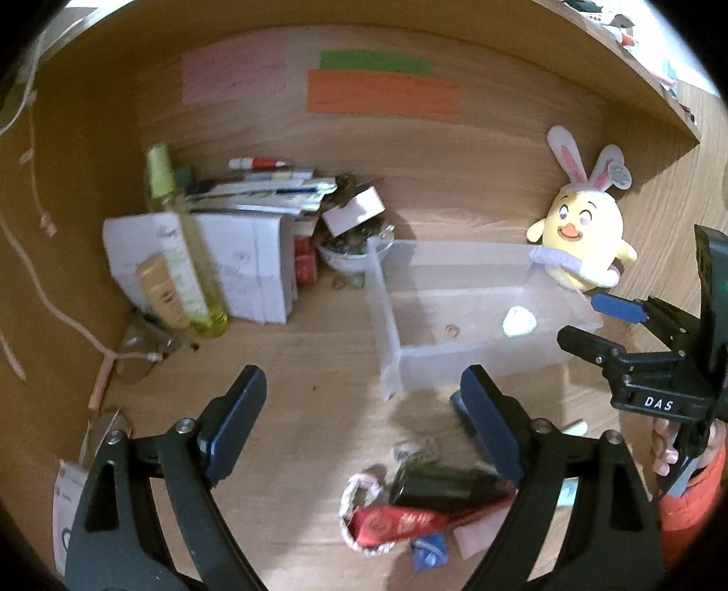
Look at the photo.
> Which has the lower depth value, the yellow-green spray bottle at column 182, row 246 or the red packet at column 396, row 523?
The red packet
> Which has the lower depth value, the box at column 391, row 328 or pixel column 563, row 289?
The box at column 391, row 328
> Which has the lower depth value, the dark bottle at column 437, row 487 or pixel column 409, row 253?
The dark bottle at column 437, row 487
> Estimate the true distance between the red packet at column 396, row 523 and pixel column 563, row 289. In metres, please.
0.333 m
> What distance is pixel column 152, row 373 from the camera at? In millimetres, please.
243 mm
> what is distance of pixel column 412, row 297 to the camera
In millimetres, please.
362 mm
